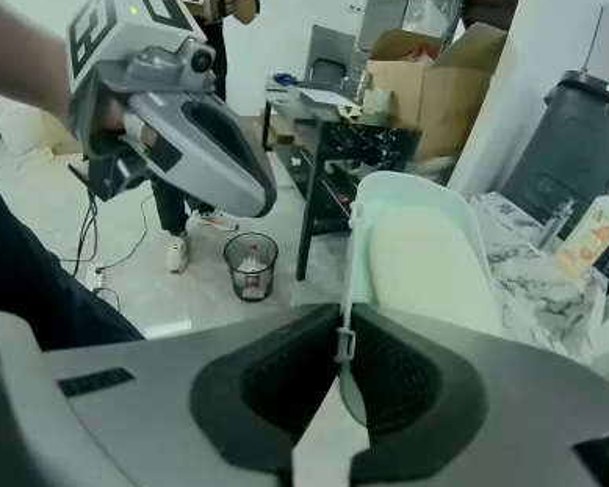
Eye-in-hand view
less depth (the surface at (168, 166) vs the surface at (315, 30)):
The surface at (168, 166).
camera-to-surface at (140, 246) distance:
129.7 centimeters.
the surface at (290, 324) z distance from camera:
9.3 centimeters.
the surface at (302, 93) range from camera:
103.9 centimeters.
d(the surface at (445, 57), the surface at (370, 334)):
104.1 centimeters.
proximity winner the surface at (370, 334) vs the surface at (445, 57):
The surface at (370, 334).
